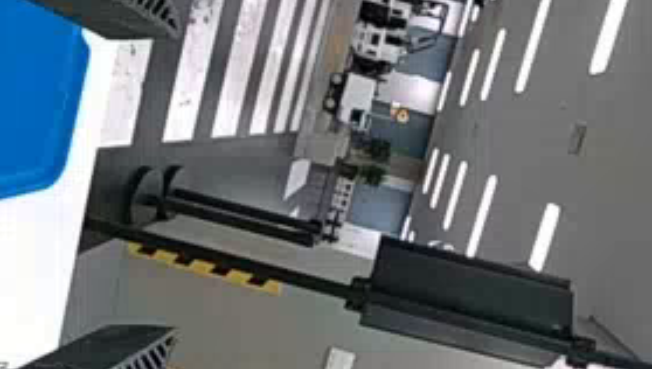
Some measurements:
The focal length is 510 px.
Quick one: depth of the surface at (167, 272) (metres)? 2.559 metres
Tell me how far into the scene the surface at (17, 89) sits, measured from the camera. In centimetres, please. 40.1 centimetres
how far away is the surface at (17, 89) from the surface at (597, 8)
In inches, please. 208.0 inches
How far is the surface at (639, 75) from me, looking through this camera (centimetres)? 342.9 centimetres
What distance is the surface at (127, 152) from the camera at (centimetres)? 234.6 centimetres
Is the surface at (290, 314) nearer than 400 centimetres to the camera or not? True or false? true
